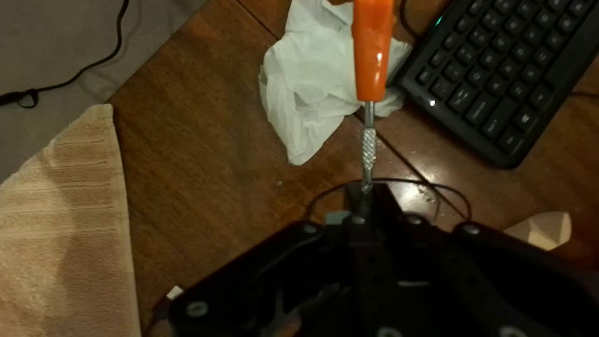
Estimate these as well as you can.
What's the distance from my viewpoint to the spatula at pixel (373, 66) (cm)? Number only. 14.9
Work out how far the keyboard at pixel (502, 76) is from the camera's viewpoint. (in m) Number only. 0.302
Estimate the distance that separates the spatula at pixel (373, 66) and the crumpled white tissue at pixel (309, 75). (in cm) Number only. 15.1
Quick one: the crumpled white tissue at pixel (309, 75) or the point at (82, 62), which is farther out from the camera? point at (82, 62)
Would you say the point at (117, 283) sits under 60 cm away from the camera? Yep
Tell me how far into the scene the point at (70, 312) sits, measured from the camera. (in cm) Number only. 29.3
